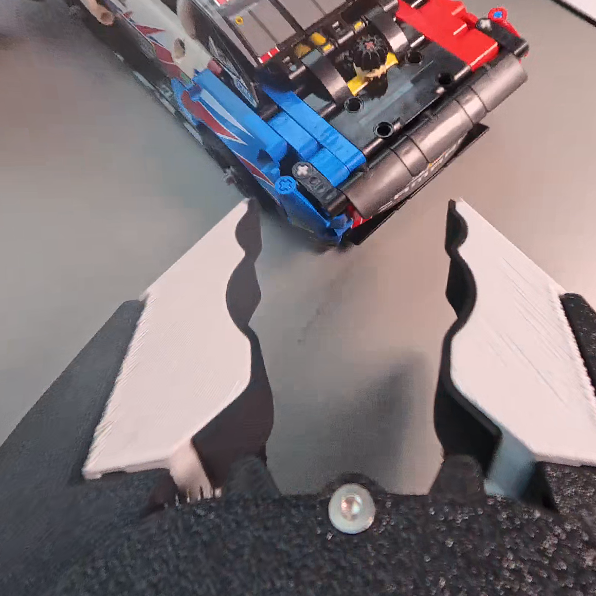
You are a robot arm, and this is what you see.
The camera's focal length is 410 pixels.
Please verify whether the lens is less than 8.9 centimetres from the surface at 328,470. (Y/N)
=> N.
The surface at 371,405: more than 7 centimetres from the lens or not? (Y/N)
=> Y.
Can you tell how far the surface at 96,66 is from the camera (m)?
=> 0.25 metres.
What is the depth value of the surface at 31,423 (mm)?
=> 76 millimetres.
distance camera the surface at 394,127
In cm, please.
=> 14 centimetres.
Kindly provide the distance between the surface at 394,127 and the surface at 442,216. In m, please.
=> 0.06 metres.
